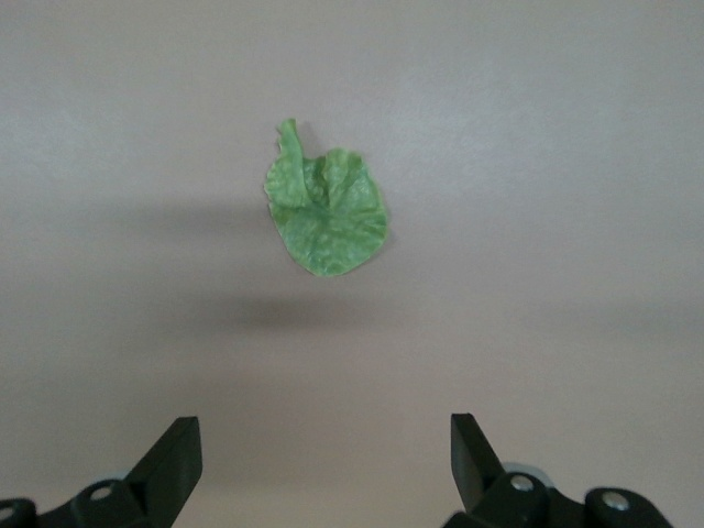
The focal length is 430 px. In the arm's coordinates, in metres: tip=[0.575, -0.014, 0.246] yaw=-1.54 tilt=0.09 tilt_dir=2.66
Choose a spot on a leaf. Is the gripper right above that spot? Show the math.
Leaf: pixel (326, 204)
Where the gripper would land: (351, 278)
Gap right in the picture ≈ -0.022 m
Gap up in the picture ≈ 0.071 m
Picture right, in the arm's axes = (cos(yaw), sin(yaw)) = (cos(-1.54), sin(-1.54)) = (0.031, -1.000)
Picture up, in the arm's axes = (-sin(yaw), cos(yaw)) = (1.000, 0.031)
Move = gap right × picture right + gap up × picture up = -0.022 × (0.031, -1.000) + 0.071 × (1.000, 0.031) = (0.070, 0.024) m
New position = tip + move = (0.575, -0.014) + (0.070, 0.024) = (0.645, 0.010) m
Length of the move = √(0.070² + 0.024²) = 0.074 m
Lined up (within 0.02 m)? 0.074 ≥ 0.02, so no
